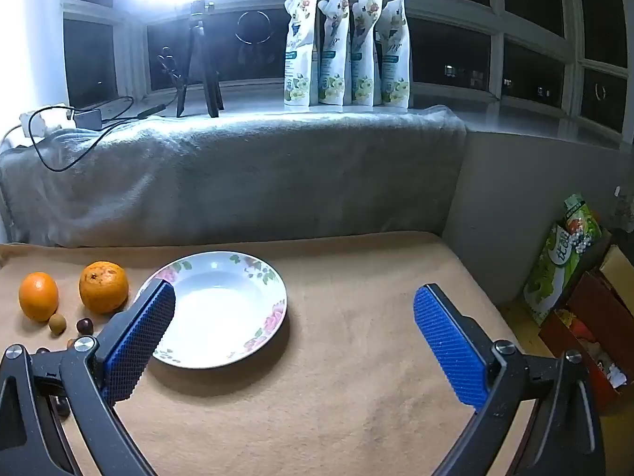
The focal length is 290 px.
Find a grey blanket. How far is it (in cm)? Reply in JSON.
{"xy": [299, 175], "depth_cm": 37.6}
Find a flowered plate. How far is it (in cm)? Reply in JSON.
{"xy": [231, 298], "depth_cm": 33.0}
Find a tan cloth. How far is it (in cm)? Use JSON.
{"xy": [341, 417], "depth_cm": 19.6}
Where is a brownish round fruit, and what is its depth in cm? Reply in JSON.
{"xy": [103, 283], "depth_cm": 28.9}
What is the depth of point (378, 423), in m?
0.186
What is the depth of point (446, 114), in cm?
37.4
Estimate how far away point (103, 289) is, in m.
0.285
